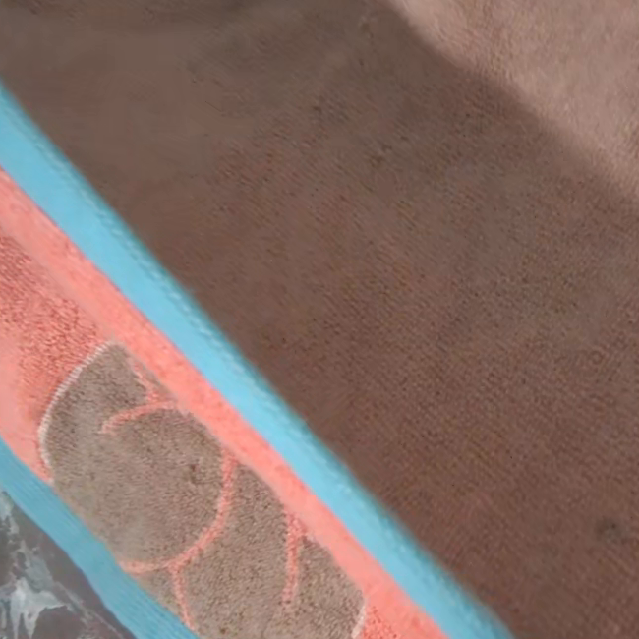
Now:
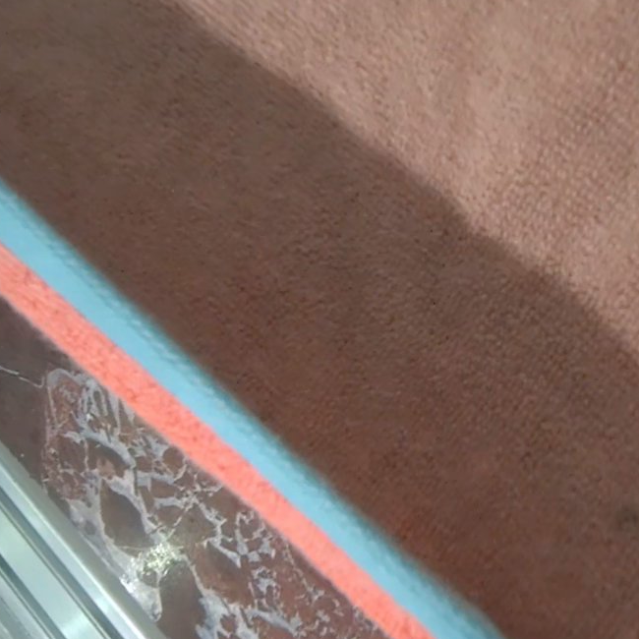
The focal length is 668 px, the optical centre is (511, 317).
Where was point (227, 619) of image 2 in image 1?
out of view
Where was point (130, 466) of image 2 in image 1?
out of view
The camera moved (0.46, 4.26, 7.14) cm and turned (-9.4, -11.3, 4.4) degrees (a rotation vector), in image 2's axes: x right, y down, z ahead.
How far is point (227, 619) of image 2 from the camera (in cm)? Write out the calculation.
Match in image 1: out of view, so can't triangulate
Estimated depth ≈ 19.8 cm
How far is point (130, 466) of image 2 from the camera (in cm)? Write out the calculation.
Match in image 1: out of view, so can't triangulate
Estimated depth ≈ 20.6 cm
